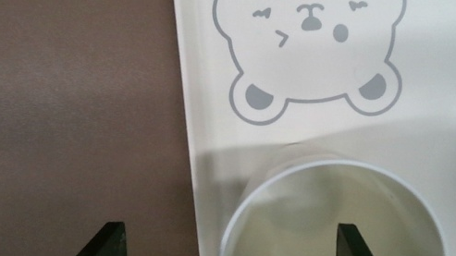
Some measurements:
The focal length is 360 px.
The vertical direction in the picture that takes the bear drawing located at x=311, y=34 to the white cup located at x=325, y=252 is down.
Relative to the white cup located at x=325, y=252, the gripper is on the left.
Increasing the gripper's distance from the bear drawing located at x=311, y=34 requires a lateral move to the left.
